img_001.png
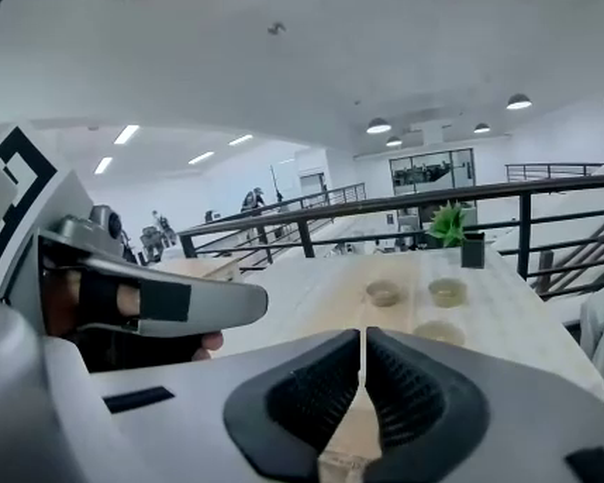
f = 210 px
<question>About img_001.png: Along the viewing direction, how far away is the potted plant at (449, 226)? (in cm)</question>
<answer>61.5 centimetres</answer>
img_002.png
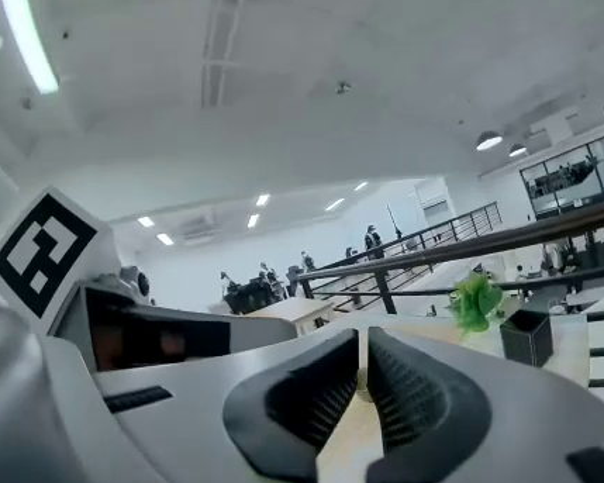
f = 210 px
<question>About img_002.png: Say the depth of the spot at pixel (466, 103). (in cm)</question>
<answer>288.2 centimetres</answer>
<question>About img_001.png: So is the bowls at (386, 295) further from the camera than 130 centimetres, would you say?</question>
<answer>No</answer>
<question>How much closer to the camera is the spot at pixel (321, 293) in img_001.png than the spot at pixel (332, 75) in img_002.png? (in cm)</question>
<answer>172.9 centimetres</answer>
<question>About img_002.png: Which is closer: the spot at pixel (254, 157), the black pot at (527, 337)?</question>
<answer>The black pot at (527, 337)</answer>
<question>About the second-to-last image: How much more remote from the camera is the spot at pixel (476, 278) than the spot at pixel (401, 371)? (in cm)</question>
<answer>49.2 centimetres</answer>
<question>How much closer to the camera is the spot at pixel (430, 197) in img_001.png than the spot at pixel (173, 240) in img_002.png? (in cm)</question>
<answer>484.6 centimetres</answer>
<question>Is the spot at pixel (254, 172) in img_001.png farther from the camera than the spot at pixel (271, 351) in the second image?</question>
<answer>Yes</answer>
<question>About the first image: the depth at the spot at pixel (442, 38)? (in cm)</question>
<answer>210.3 centimetres</answer>
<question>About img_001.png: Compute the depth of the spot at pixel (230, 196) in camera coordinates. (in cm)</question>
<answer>603.6 centimetres</answer>
